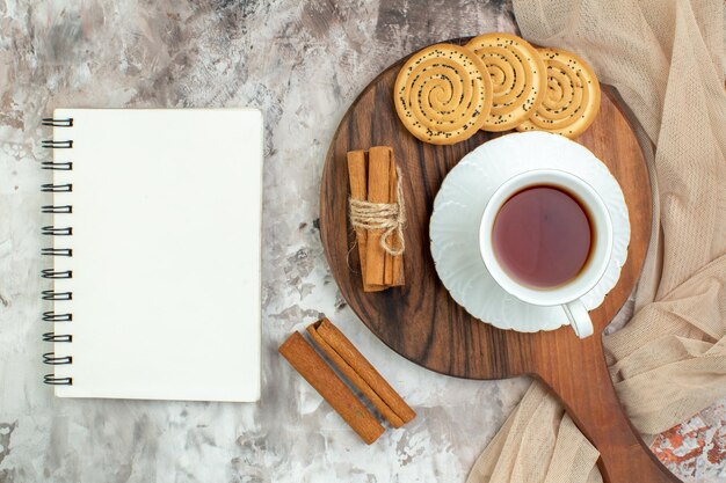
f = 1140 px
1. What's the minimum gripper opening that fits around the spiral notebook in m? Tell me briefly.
The real-world width of the spiral notebook is close to 0.160 m.
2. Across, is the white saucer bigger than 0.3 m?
No
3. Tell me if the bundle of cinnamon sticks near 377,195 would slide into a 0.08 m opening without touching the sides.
Yes
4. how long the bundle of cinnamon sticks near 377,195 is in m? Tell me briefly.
The longest measurement of the bundle of cinnamon sticks near 377,195 is around 0.099 m.
